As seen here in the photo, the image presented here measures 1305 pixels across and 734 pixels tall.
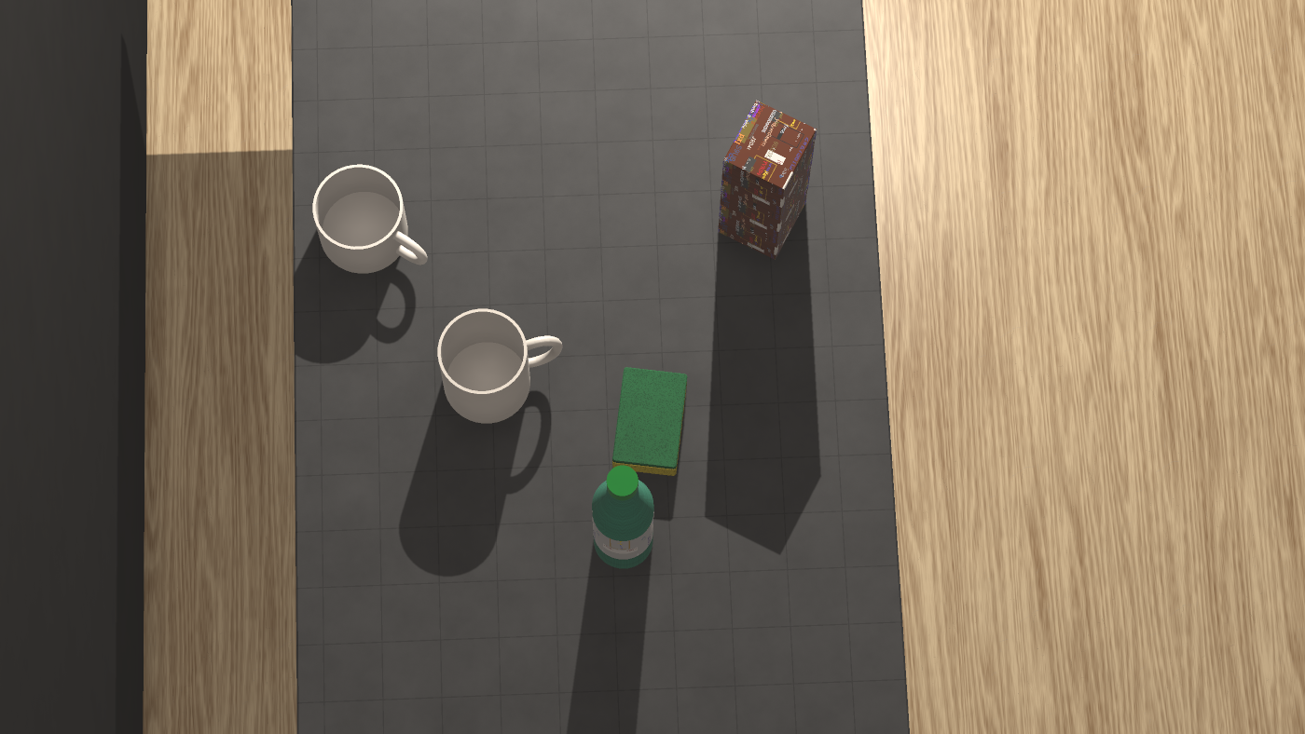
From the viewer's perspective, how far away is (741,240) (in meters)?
3.33

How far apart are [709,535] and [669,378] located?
0.16 metres

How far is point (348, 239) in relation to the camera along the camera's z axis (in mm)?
3337

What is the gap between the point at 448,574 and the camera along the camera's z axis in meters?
3.24

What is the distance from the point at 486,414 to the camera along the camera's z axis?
325.5 centimetres

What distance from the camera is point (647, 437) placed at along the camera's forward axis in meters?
3.25

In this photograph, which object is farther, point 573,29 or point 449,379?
point 573,29

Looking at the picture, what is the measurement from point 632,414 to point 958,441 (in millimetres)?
808

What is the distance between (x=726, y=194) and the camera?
127.06 inches

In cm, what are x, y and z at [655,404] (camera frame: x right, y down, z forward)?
(0.3, 3.8, 325.7)

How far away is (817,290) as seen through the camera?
131.02 inches

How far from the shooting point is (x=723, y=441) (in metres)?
3.28

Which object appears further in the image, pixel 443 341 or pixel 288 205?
pixel 288 205

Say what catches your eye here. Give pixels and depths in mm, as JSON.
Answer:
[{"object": "bottle", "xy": [623, 519], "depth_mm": 3086}, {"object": "mug", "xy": [488, 364], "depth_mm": 3298}]

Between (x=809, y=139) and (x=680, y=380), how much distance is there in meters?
0.29

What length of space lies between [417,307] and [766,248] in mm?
366

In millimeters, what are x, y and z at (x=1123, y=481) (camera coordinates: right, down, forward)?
(577, 140, 3942)
